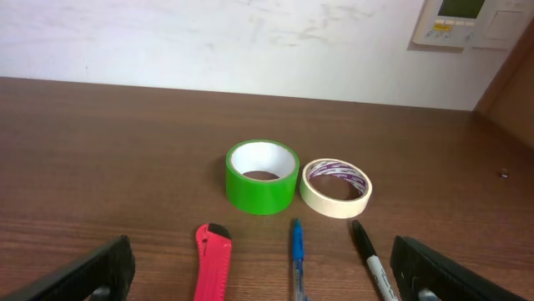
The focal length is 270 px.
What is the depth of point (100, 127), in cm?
44.7
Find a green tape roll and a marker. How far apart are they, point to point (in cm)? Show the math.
Green tape roll: at (262, 196), depth ≈ 30.6 cm
Marker: at (364, 245), depth ≈ 29.1 cm
Gap across the image ≈ 12.1 cm
Depth gap = 30.6 − 29.1 = 1.5 cm
Total distance = √(gap across the image² + depth gap²) = √(12.1² + 1.5²) = 12.2 cm
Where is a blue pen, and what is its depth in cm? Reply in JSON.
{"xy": [297, 232], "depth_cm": 29.5}
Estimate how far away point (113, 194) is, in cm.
32.8
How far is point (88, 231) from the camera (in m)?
0.283
